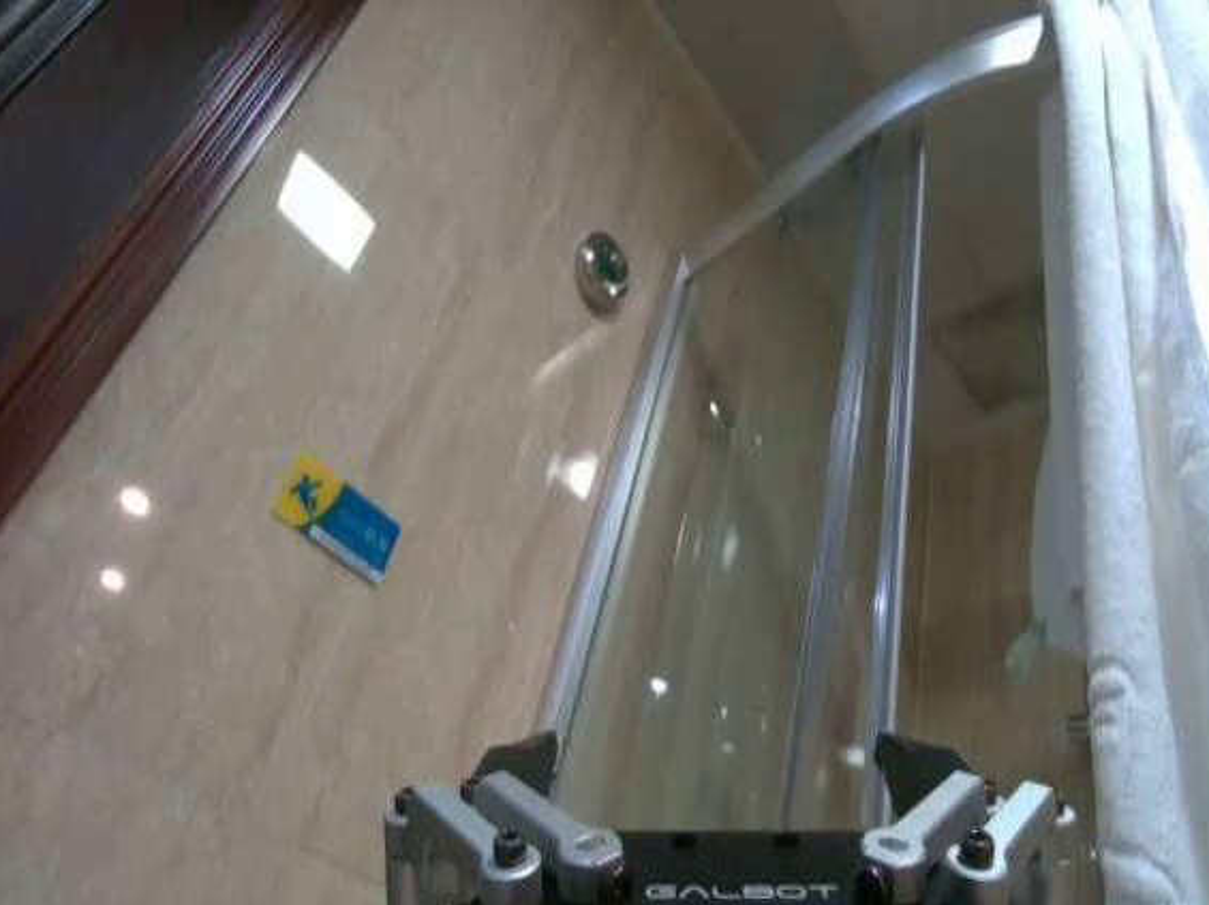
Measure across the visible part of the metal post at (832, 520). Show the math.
True size ~ 63.9 cm
Opposite edges: (798, 793), (879, 161)
Apparent size = sqrt((879 - 798)**2 + (793 - 161)**2) = 637 px
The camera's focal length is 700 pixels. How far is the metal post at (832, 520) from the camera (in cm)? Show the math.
Depth = focal length * true size / apparent size = 700 * 63.9 / 637 = 70.2 cm
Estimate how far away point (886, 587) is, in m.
0.610
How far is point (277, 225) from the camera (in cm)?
75.7
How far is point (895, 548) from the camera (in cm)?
62.6
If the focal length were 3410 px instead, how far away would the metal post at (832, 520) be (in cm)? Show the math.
Depth = focal length * true size / apparent size = 3410 * 63.9 / 637 = 342.1 cm
